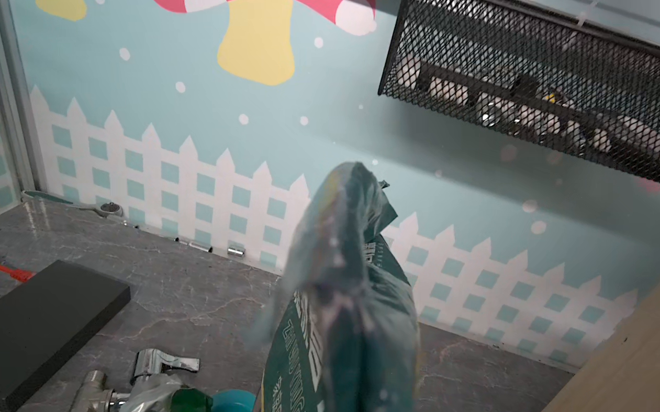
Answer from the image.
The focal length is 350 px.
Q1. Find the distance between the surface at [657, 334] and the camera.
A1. 262 mm

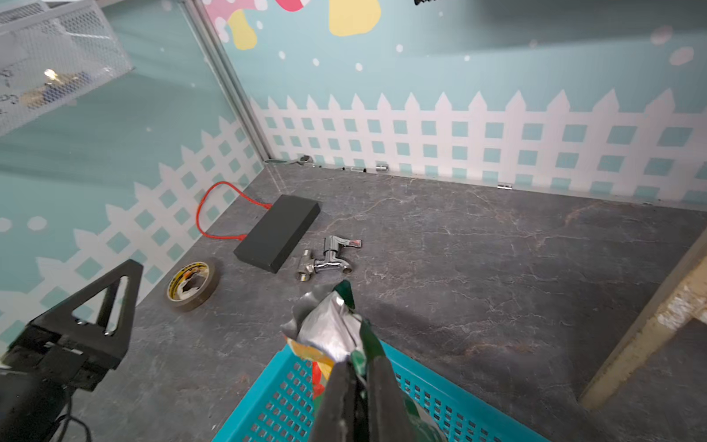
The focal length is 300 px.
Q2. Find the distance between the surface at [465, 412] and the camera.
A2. 256 mm

